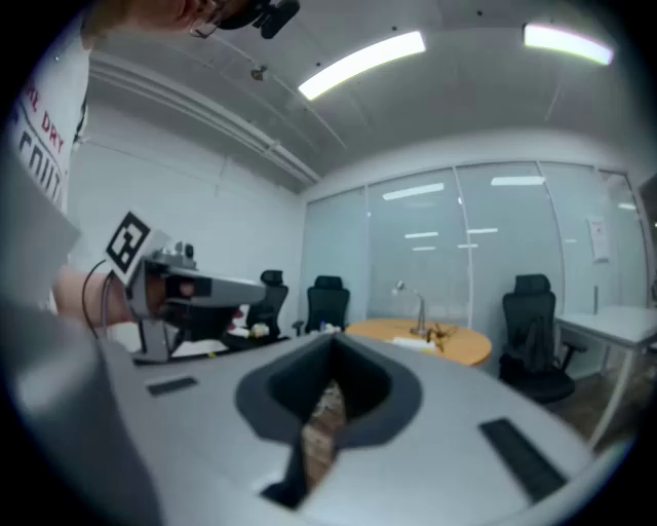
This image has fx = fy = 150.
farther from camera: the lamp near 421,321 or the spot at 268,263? spot at 268,263
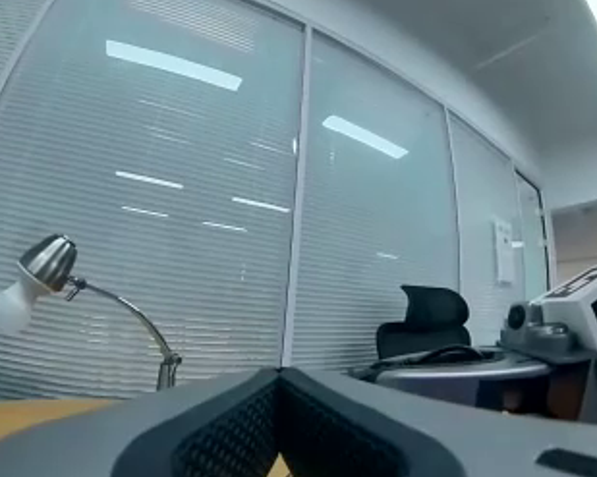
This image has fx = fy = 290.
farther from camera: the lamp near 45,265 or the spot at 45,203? spot at 45,203
